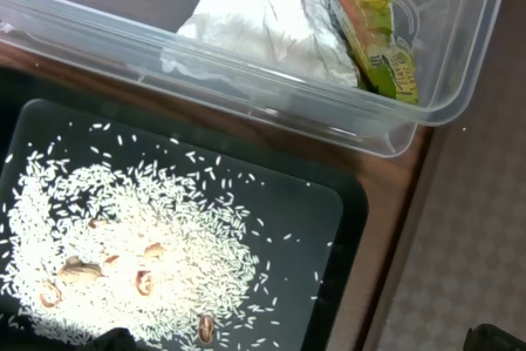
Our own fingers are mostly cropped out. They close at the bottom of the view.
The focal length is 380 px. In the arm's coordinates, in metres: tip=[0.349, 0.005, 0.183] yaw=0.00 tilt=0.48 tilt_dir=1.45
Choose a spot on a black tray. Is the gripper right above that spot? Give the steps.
Black tray: pixel (16, 109)
Where the gripper would land: (281, 262)
Gap right in the image ≈ -0.194 m
Gap up in the image ≈ 0.109 m
Image right, in the arm's axes = (cos(yaw), sin(yaw)) = (cos(0.00), sin(0.00)) = (1.000, 0.000)
Image up, in the arm's axes = (-sin(yaw), cos(yaw)) = (0.000, 1.000)
Move = gap right * image right + gap up * image up = -0.194 * (1.000, 0.000) + 0.109 * (0.000, 1.000) = (-0.194, 0.109) m
New position = tip + move = (0.349, 0.005) + (-0.194, 0.109) = (0.155, 0.114) m
Length of the move = sqrt((-0.194)^2 + 0.109^2) = 0.223 m
Lined up (within 0.02 m)? 0.223 >= 0.02, so no
